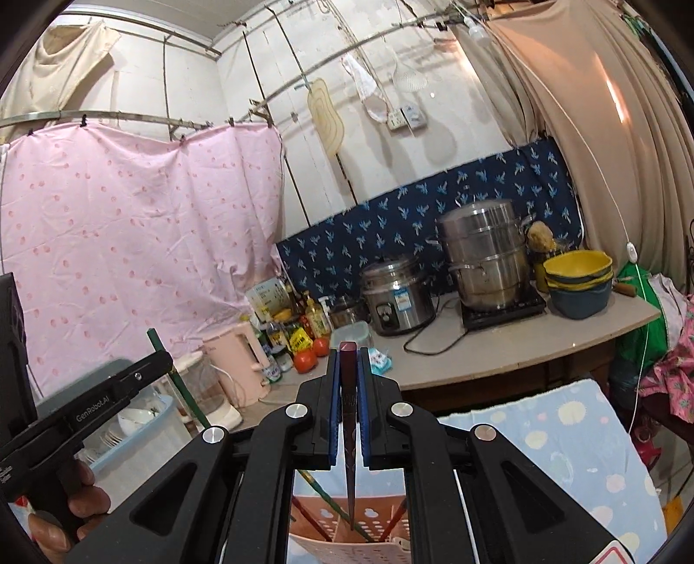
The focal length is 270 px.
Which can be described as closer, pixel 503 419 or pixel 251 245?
pixel 503 419

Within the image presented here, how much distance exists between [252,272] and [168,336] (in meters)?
0.563

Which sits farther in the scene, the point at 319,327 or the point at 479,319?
the point at 319,327

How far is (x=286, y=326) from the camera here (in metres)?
1.153

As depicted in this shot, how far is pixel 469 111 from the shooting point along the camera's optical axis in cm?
95.2

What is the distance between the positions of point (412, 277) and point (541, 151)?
788 mm

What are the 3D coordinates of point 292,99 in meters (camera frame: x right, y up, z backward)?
(-0.311, 1.070, -1.196)

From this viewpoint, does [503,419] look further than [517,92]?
No

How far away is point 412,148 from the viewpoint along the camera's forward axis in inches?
43.48

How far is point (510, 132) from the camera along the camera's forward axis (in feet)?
2.899

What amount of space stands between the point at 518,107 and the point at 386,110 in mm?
582

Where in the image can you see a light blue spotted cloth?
(563, 443)

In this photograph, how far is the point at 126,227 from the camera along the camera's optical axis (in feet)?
2.067

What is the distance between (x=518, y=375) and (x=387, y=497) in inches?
23.49

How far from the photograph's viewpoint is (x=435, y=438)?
0.203 feet

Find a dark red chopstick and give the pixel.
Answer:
(350, 391)

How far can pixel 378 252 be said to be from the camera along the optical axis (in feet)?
3.959

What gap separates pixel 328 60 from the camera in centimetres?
91.0

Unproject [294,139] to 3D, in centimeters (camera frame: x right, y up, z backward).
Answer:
(-29.4, 82.5, -127.6)
